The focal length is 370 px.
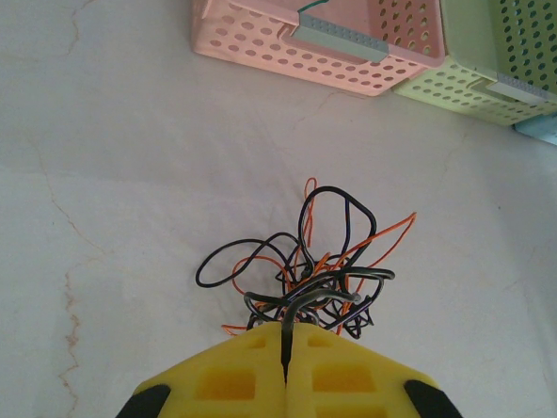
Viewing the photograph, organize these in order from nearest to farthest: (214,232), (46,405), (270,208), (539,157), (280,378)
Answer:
(280,378), (46,405), (214,232), (270,208), (539,157)

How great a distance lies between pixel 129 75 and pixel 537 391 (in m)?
0.508

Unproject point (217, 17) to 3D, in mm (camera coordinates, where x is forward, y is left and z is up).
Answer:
(253, 42, 132)

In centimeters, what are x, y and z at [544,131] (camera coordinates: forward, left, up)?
(46.7, -34.2, 10.0)

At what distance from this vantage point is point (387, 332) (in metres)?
0.329

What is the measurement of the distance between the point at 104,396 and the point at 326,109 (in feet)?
0.945

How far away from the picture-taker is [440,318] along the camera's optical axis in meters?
0.359

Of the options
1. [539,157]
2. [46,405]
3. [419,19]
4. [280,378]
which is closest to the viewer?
[280,378]

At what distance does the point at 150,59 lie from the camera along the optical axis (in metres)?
0.285

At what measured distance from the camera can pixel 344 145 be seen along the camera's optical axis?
1.151 feet

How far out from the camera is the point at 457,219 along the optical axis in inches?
15.66

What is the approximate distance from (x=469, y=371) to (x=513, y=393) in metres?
0.069

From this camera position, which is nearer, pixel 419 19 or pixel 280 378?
pixel 280 378

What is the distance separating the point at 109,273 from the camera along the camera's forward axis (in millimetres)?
244

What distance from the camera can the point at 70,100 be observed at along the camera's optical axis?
255mm

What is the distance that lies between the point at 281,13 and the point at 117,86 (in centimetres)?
13.0

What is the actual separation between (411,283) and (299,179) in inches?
5.86

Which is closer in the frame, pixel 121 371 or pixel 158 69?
pixel 121 371

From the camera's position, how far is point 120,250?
0.819 feet

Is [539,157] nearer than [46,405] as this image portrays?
No

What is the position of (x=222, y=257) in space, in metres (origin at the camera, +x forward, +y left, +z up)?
(0.278, 0.042, -0.036)

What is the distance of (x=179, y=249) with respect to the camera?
26.6 centimetres

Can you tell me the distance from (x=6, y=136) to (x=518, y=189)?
0.525 metres
